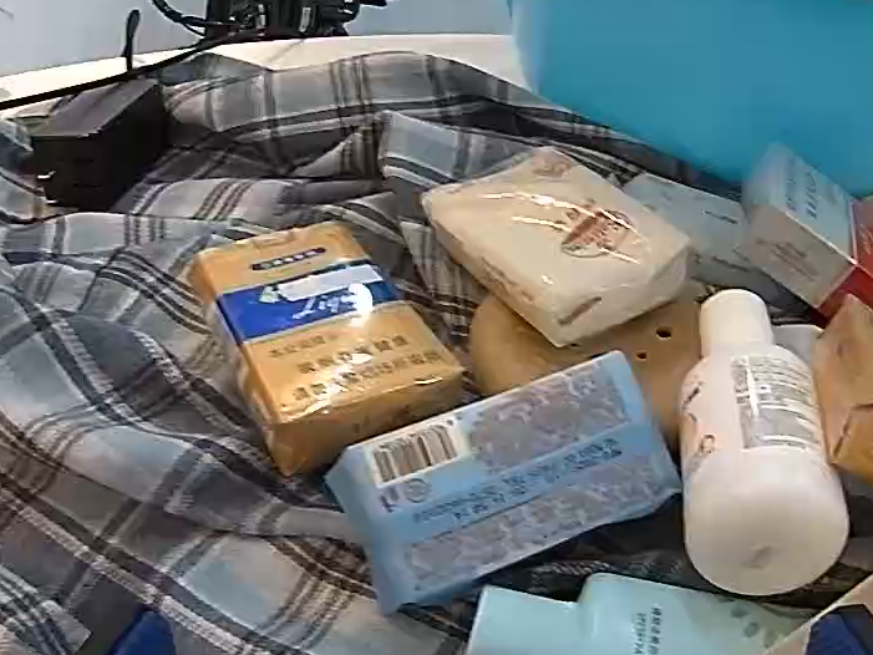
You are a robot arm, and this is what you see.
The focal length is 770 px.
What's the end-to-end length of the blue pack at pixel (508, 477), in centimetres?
7.7 centimetres
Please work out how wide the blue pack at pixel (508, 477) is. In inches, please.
1.6 inches
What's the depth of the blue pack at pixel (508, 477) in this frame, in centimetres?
18.0 centimetres
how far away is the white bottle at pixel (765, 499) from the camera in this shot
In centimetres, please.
15.9 centimetres
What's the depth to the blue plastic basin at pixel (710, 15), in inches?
9.2 inches
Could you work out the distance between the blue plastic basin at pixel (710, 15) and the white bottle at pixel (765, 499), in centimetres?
17.1 centimetres
